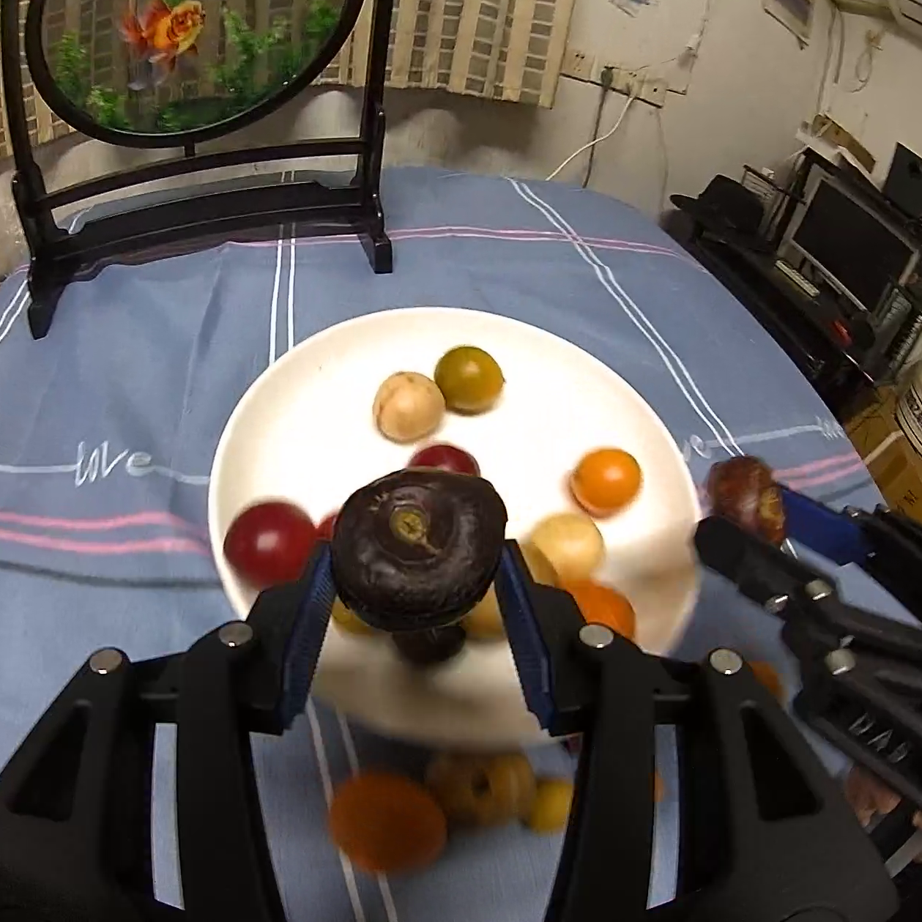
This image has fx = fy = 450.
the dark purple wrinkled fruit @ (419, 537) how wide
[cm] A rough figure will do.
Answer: 4 cm.
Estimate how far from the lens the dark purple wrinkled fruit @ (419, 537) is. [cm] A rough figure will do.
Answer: 11 cm.
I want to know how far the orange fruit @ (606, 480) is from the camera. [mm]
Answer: 215 mm.
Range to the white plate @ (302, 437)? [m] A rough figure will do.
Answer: 0.24 m.
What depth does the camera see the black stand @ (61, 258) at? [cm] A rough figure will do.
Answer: 32 cm.
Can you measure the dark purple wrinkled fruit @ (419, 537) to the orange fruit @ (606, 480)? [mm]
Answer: 143 mm.
